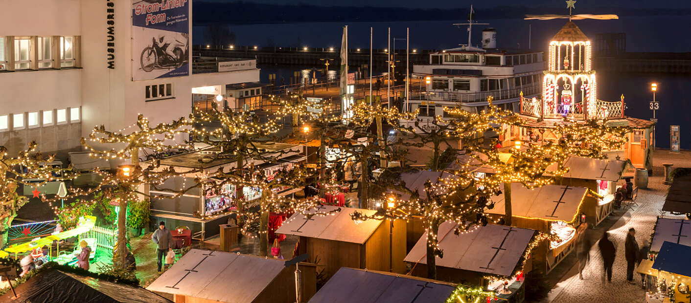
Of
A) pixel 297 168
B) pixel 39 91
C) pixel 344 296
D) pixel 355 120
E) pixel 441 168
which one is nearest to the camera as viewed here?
pixel 344 296

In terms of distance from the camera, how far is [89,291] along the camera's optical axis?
29.1 feet

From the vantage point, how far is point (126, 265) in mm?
18297

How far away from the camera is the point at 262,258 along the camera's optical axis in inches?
568

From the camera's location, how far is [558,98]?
63062 mm

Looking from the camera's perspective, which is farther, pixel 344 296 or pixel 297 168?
pixel 297 168

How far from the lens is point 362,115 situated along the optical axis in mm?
34188

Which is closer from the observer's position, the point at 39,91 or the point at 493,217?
the point at 493,217

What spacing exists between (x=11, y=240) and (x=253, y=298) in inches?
427

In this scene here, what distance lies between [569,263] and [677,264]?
6.33 meters

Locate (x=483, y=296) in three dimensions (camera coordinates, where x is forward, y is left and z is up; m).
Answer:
(12.98, -2.32, -2.43)

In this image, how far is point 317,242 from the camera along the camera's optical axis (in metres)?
17.6

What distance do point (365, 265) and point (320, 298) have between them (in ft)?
14.2

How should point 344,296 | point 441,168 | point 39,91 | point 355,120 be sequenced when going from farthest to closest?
point 355,120 → point 39,91 → point 441,168 → point 344,296

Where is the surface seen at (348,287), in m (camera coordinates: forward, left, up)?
(12.96, -0.05, -2.28)

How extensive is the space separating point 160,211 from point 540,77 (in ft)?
125

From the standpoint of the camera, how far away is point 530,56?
52281 millimetres

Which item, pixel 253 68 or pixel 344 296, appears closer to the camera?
pixel 344 296

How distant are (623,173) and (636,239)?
411 cm

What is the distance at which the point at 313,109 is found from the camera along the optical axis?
158 feet

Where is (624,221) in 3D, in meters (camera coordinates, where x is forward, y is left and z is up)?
(24.53, -8.84, -2.23)

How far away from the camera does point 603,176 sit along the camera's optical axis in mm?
23375

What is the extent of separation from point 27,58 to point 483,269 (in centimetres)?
2026
